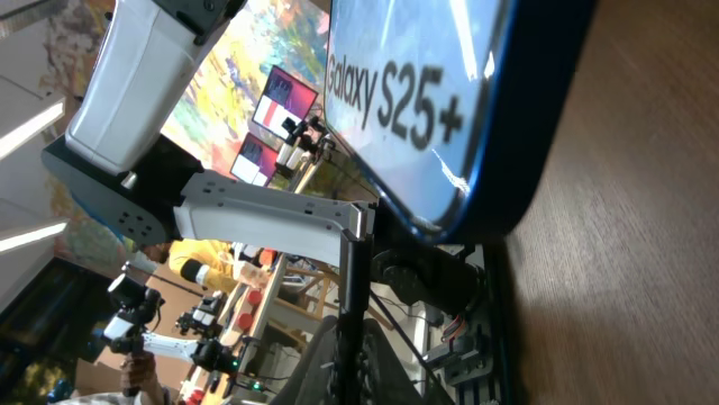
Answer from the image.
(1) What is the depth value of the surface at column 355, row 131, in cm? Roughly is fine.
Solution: I'd estimate 7 cm.
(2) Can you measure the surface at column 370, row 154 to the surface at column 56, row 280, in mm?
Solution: They're about 5022 mm apart.
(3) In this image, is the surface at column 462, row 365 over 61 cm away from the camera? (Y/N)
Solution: N
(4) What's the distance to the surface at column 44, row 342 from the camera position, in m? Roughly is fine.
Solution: It's 3.58 m away.
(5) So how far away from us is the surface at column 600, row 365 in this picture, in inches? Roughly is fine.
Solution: Estimated at 11 in.
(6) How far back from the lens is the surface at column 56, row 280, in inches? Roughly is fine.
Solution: The surface at column 56, row 280 sits about 151 in away.
